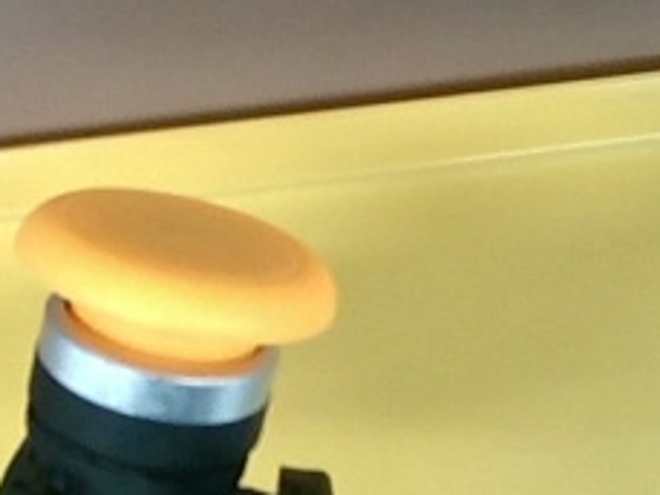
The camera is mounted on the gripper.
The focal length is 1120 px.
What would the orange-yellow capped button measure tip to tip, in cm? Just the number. 4
